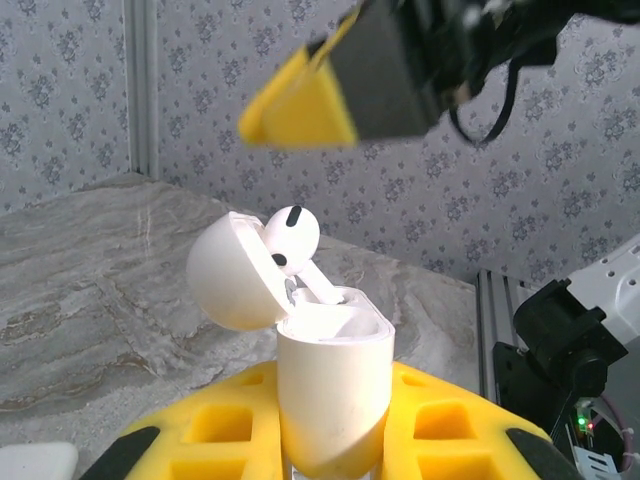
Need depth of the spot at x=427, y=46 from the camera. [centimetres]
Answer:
17.2cm
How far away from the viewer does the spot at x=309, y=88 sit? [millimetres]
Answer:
157mm
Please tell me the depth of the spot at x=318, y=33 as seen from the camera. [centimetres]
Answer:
65.2cm
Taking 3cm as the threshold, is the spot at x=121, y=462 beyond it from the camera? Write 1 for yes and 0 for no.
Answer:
1
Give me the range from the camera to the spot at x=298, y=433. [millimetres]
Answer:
65mm
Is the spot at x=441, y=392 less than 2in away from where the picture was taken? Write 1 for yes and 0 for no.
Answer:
0
